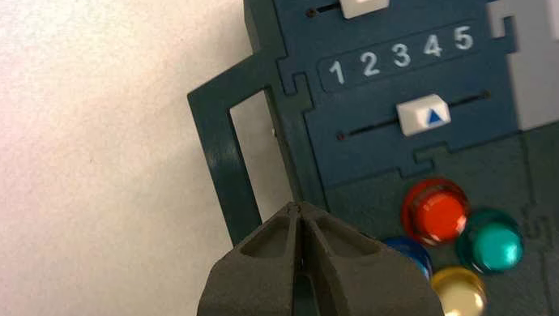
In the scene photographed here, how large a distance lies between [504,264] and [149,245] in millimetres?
226

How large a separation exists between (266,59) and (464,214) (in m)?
0.121

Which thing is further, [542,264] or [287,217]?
[542,264]

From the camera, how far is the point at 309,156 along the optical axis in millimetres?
169

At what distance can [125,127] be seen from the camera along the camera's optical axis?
0.249 meters

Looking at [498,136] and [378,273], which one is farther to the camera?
[498,136]

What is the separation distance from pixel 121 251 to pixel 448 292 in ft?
0.720

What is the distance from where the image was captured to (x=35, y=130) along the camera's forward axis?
245 mm

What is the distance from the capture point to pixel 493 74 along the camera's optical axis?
0.170 meters

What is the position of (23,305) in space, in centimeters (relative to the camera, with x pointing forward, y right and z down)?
(26.0, -19.2, 11.1)

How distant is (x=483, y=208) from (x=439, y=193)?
1.21 inches

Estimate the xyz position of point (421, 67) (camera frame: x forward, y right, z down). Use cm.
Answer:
(16.7, 6.8, -4.3)

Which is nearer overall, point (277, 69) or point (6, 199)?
point (277, 69)

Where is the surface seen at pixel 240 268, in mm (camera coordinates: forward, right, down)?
(82, -9, 26)

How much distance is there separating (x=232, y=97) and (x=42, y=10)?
169 millimetres

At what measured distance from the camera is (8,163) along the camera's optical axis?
9.70 inches

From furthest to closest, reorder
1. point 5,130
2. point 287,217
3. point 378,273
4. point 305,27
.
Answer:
1. point 5,130
2. point 305,27
3. point 287,217
4. point 378,273

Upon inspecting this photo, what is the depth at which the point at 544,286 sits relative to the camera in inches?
7.42

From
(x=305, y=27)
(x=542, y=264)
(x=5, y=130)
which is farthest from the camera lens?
(x=5, y=130)

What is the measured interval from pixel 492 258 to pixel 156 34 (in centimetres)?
24.4

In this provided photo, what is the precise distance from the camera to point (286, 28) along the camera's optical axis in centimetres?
16.1

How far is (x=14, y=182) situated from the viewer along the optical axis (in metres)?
0.248

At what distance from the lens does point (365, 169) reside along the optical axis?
0.172 metres
